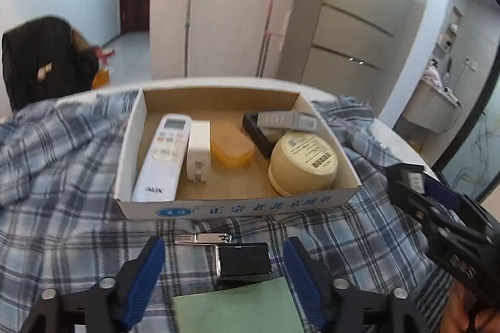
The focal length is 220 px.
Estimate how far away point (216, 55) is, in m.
1.355
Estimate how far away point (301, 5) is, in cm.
92.8
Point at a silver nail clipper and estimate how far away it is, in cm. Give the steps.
Pixel: (187, 238)
Opposite edges: (175, 239), (232, 239)
Size in the image = 232 − 175 = 57 px
Actual size ≈ 5.1 cm
Distance = focal length × actual size / size in the image = 220 × 5.1 / 57 = 19.7 cm
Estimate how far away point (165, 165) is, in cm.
21.7
